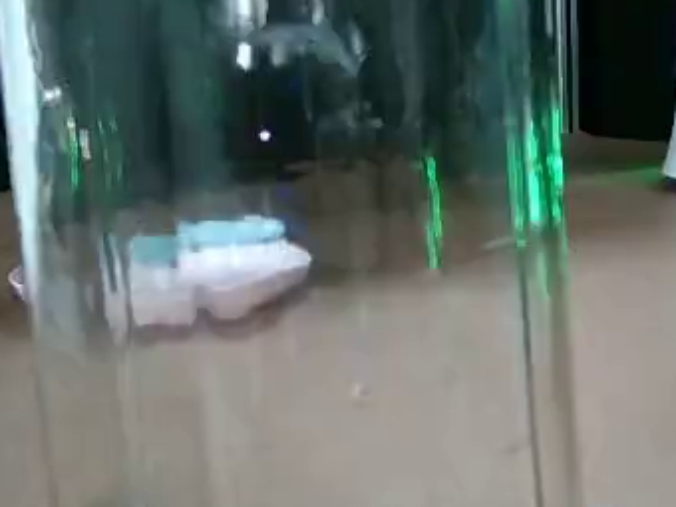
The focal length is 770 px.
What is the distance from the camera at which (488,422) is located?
106 millimetres

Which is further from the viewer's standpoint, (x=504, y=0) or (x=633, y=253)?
(x=633, y=253)

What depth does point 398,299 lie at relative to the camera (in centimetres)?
10.3

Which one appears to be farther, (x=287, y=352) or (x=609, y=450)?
(x=609, y=450)

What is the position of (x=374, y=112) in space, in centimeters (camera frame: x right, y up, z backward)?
(0.5, 1.8, -9.8)

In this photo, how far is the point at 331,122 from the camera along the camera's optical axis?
0.098 metres

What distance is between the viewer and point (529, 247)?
105mm

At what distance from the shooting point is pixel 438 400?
10.5 centimetres

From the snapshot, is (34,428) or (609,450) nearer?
(609,450)

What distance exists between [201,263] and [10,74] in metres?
0.035

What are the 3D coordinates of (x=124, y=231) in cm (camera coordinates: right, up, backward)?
(-2.6, 0.3, -9.8)

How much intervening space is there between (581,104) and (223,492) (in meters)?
1.311

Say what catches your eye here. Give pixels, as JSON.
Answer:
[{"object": "clear glass jar", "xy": [295, 249]}]

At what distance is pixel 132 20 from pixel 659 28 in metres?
1.133

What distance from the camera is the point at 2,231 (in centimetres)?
80.7

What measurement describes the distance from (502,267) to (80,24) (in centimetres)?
6.1

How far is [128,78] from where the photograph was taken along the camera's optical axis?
3.80 inches

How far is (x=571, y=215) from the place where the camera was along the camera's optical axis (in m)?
0.623
